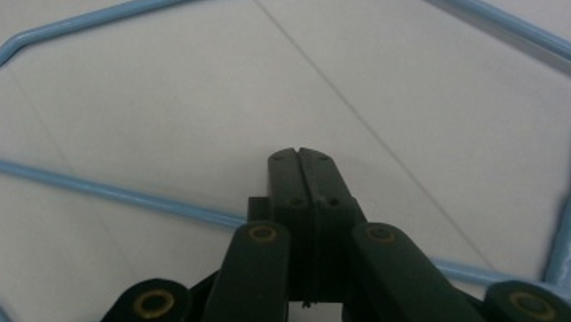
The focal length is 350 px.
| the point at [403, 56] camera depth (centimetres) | 12 |
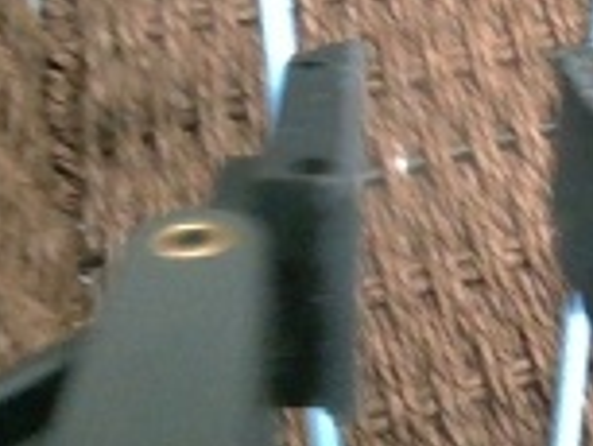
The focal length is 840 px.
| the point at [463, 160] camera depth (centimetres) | 19 |
